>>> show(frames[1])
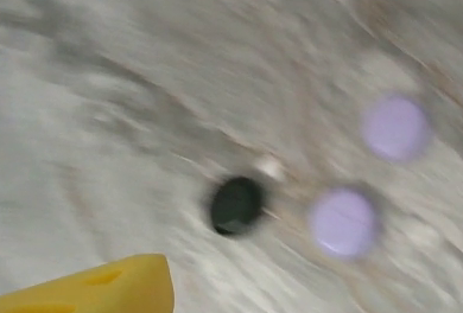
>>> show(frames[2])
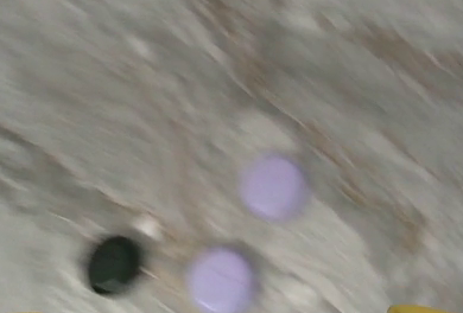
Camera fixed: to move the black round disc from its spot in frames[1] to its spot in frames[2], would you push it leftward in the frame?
yes
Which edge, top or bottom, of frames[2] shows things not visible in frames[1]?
top
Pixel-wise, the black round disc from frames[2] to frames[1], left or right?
right
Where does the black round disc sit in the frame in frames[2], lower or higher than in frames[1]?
lower
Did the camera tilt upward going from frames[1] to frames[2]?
yes
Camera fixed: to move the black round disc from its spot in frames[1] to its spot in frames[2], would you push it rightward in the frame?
no
